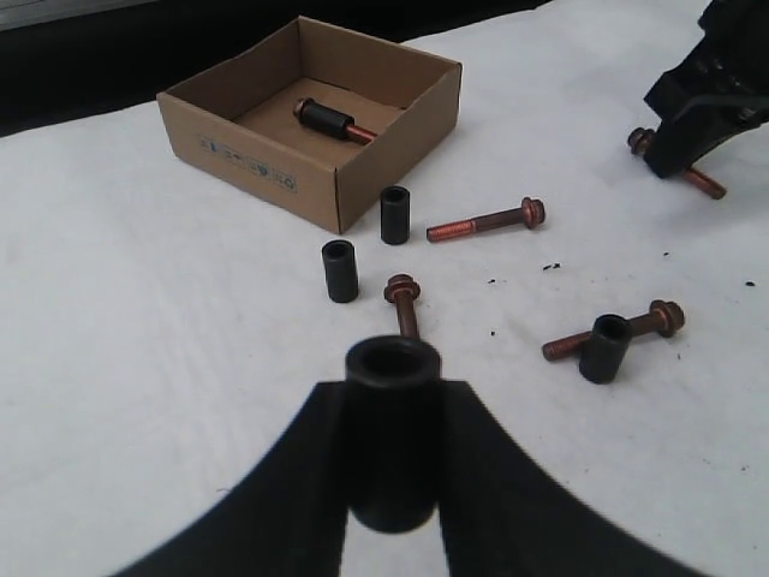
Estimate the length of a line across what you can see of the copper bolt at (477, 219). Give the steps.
Real size: about 6.8 cm
Opposite edges: (433, 226), (544, 211)
Size in the image = sqrt((544 - 433)^2 + (226 - 211)^2) = 112 px
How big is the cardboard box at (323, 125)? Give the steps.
Real size: about 17.3 cm
Opposite edges: (182, 83), (424, 156)
Size in the image = sqrt((424 - 182)^2 + (156 - 83)^2) = 253 px
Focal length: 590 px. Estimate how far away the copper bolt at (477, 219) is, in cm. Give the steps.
Depth = focal length * real size / size in the image = 590 * 6.8 / 112 = 35.8 cm
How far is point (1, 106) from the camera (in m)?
0.436
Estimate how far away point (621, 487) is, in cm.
25.6
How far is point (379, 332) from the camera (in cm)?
31.5
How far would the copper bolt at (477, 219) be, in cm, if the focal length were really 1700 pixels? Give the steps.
Depth = focal length * real size / size in the image = 1700 * 6.8 / 112 = 103.2 cm
